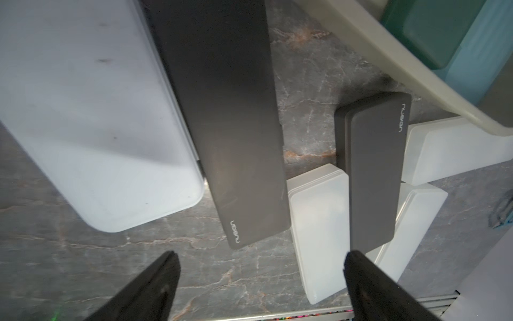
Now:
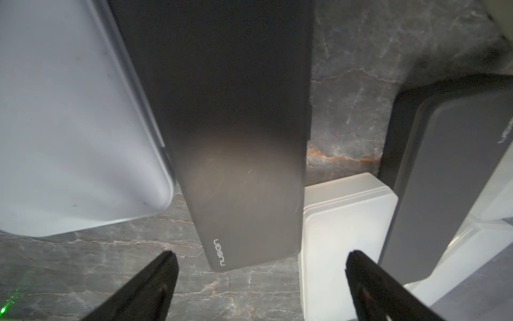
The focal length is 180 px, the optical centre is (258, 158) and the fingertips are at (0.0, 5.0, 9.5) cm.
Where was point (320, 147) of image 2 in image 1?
[293, 150]
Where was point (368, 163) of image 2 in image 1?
[327, 157]
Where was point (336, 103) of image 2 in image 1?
[298, 120]
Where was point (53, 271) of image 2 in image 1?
[106, 274]
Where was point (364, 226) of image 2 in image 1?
[331, 198]
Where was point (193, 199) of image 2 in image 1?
[216, 191]
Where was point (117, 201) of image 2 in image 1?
[171, 195]
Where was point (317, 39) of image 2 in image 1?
[279, 87]
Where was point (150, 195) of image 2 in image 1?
[191, 191]
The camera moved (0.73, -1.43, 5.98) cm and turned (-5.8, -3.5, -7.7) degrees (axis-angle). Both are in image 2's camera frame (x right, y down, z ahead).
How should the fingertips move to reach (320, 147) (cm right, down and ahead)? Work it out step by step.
Same point in image 1: (293, 150)
Lens distortion: small
Without the rotation = (293, 150) rotated by (5.8, 3.5, 7.7) degrees = (307, 137)
Shift in x = 307 - 320 = -13 px
Pixels from centre = 307 - 258 = 49 px
Depth = (focal length * move right - pixels from centre * move ahead) / shift = (180 * 0.73 - 49 * 5.98) / (-13) = (131.4 - 293.02) / (-13) = -161.62 / (-13) = 12.4 cm
Right of the camera = (x - centre x) * depth / focal length = (320 - 258) * 12.4 / 180 = 4.3 cm
Down from the camera = (y - centre y) * depth / focal length = (147 - 158) * 12.4 / 180 = -0.8 cm
From the fingertips = (right, down, depth) - fingertips = (4.3, -0.8, 12.4) - (0.0, 5.0, 9.5) = (4.3, -5.8, 2.9) cm
Between the fingers? no
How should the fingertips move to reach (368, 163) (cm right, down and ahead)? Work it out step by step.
Same point in image 1: (327, 157)
Lens distortion: small
Without the rotation = (327, 157) rotated by (5.8, 3.5, 7.7) degrees = (341, 149)
Shift in x = 341 - 368 = -27 px
Pixels from centre = 341 - 258 = 83 px
Depth = (focal length * move right - pixels from centre * move ahead) / shift = (180 * 0.73 - 83 * 5.98) / (-27) = (131.4 - 496.34) / (-27) = -364.94 / (-27) = 13.5 cm
Right of the camera = (x - centre x) * depth / focal length = (368 - 258) * 13.5 / 180 = 8.2 cm
Down from the camera = (y - centre y) * depth / focal length = (163 - 158) * 13.5 / 180 = 0.4 cm
From the fingertips = (right, down, depth) - fingertips = (8.2, 0.4, 13.5) - (0.0, 5.0, 9.5) = (8.2, -4.6, 4.0) cm
Between the fingers? no
